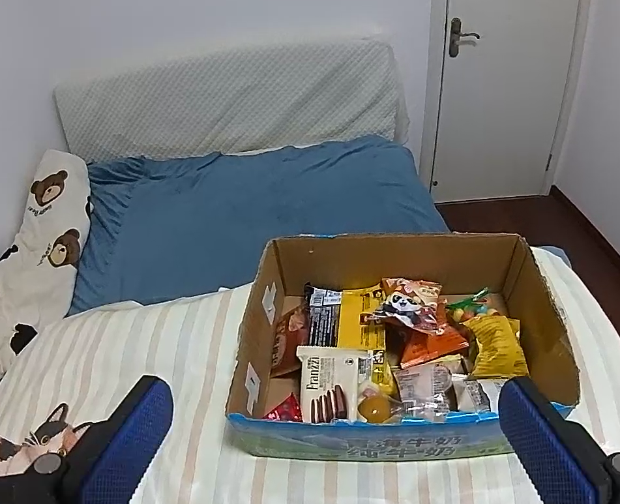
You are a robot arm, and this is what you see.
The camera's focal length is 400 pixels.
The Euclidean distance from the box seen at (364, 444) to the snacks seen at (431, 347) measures 154 mm.
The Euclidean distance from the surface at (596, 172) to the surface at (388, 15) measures 1343 mm.
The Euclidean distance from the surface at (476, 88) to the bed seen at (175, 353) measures 1824 mm.
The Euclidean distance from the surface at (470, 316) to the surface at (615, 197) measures 1783 mm.
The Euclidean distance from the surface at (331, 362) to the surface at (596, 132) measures 2052 mm.
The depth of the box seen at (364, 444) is 348 mm.
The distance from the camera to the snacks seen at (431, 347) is 450 mm.
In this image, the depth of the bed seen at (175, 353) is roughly 498 mm.
